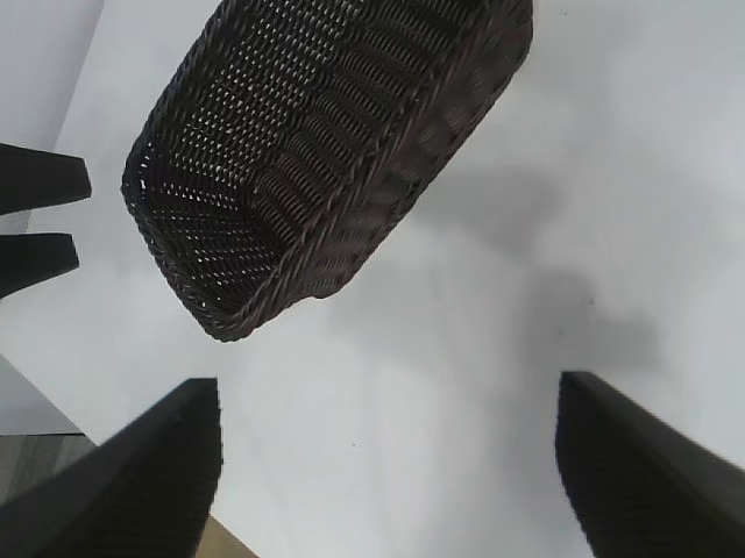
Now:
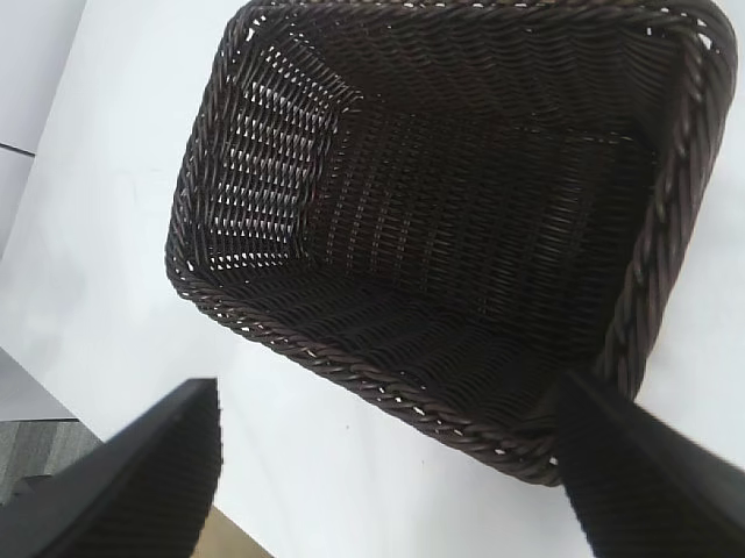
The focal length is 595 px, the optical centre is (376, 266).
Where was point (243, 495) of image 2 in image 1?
[248, 511]
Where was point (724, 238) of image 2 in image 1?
[726, 256]
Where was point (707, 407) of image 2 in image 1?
[710, 424]
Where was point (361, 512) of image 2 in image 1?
[365, 528]
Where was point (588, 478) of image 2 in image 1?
on the gripper
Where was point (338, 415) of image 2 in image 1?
[342, 431]
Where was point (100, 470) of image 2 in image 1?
on the gripper
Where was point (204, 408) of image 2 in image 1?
on the gripper
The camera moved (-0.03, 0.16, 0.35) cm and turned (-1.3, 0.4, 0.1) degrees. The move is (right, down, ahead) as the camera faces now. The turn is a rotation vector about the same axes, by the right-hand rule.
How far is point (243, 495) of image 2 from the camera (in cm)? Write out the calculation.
In image 1: (248, 511)
Lens distortion: small
With the camera's turn undone = (248, 511) rotated by (1.3, -0.4, -0.1) degrees = (245, 496)
Disparity in x = 245 - 243 = 2 px, too small to triangulate
Depth by eye ≈ 41.0 cm
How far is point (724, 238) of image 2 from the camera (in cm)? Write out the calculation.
In image 1: (726, 256)
Lens distortion: small
With the camera's turn undone = (726, 256) rotated by (1.3, -0.4, -0.1) degrees = (721, 242)
Disparity in y = 242 - 238 = 4 px, too small to triangulate
Depth by eye ≈ 29.8 cm
